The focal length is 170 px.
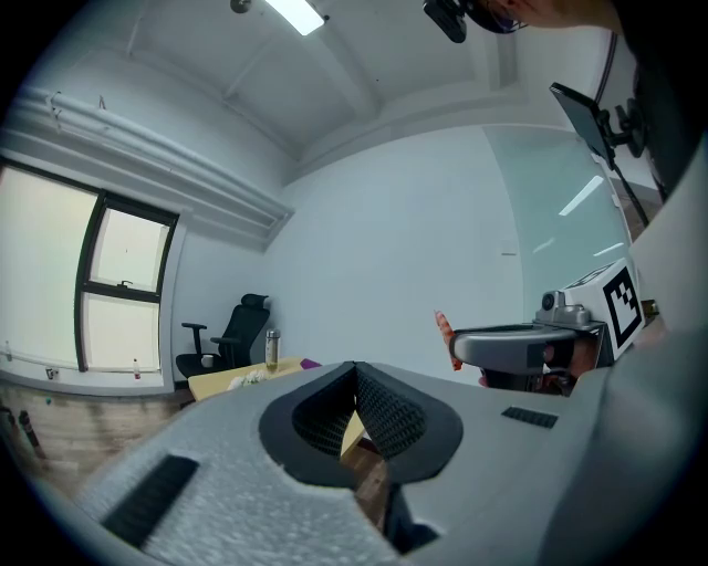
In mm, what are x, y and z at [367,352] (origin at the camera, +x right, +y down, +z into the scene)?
(88, 484, 1097)

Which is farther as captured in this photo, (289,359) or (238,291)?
(238,291)

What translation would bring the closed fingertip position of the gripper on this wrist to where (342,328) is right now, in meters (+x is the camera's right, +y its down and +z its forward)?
(-0.103, 0.299, 1.112)

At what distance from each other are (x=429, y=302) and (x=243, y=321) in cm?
169.4

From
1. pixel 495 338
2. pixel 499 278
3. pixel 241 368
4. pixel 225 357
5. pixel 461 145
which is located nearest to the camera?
pixel 495 338

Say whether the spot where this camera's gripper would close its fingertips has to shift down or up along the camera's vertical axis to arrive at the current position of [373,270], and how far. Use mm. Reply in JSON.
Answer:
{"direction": "up", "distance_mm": 135}

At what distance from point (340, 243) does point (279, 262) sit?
80.9cm

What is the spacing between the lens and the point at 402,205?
1.116 metres

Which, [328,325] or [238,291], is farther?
[238,291]

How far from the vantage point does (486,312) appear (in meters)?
0.781

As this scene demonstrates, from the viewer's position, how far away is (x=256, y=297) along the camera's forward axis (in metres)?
1.617

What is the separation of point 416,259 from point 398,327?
45.1 centimetres

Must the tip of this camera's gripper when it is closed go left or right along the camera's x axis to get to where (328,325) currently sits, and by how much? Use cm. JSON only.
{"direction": "left", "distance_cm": 22.2}

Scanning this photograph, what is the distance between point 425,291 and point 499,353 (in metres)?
0.922

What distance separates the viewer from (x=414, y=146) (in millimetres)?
1123

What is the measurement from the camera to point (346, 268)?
4.182 feet

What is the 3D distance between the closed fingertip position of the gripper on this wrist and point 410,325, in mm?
960

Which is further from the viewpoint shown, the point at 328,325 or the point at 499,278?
the point at 328,325

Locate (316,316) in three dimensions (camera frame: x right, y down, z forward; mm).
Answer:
(-317, 290, 1355)

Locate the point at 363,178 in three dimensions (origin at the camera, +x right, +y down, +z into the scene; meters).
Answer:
(0.073, -0.907, 1.326)

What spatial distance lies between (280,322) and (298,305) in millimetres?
317

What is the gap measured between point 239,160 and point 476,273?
8.092 ft

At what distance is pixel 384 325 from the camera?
1067 mm

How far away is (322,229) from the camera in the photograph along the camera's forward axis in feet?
4.812

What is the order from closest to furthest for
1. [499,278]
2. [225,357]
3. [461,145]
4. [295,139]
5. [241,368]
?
1. [241,368]
2. [499,278]
3. [461,145]
4. [225,357]
5. [295,139]

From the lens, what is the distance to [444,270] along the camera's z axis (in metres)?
0.929

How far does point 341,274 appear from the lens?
4.241ft
